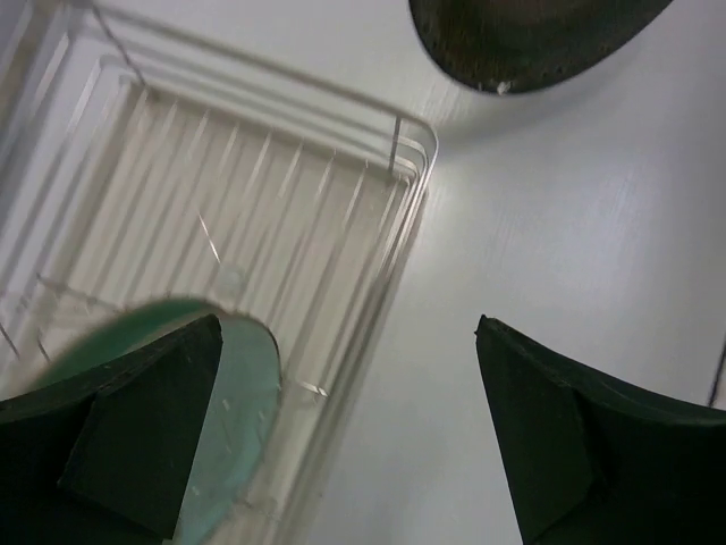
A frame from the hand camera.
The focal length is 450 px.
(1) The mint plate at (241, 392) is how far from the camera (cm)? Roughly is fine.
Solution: 32 cm, roughly.
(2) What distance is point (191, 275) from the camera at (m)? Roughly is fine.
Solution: Around 0.42 m.
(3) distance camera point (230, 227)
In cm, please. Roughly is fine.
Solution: Its depth is about 42 cm.
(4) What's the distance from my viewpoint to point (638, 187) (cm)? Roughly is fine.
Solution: It's roughly 42 cm from the lens.
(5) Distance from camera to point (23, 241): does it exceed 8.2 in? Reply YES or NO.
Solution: YES
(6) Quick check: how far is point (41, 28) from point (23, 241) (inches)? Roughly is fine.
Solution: Straight line: 9 in.
